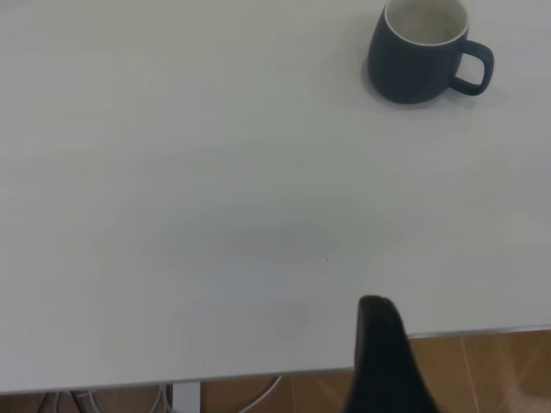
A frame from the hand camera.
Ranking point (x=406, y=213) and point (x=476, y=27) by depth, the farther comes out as point (x=476, y=27).
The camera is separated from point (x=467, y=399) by 96 cm.
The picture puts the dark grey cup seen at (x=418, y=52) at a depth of 44 cm.
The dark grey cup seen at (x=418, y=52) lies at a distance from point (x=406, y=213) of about 14 cm.
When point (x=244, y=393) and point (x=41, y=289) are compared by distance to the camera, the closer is point (x=41, y=289).
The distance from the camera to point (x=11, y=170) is 48 cm.
